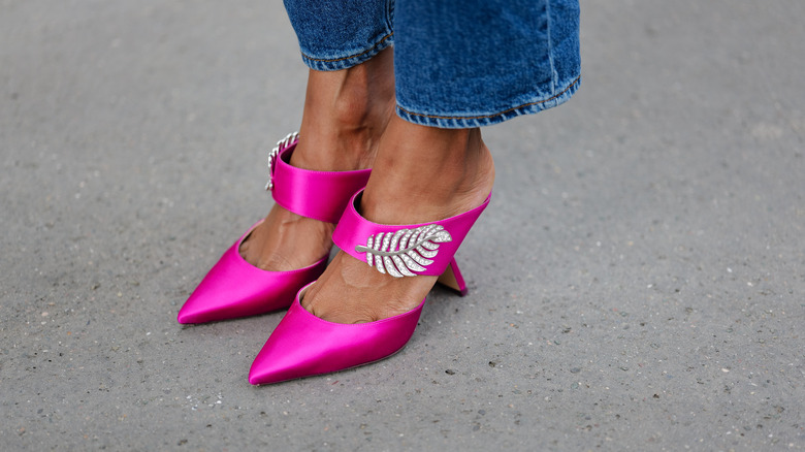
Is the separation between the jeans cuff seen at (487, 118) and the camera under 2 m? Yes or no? yes
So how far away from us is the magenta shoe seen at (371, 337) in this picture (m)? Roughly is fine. 0.86 m
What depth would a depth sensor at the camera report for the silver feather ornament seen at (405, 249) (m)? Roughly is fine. 0.85 m
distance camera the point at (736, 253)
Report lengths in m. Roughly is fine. 1.02 m
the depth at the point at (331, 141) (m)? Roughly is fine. 0.91 m
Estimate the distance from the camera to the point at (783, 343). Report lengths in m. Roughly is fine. 0.90 m
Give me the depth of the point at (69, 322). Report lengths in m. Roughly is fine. 0.93 m
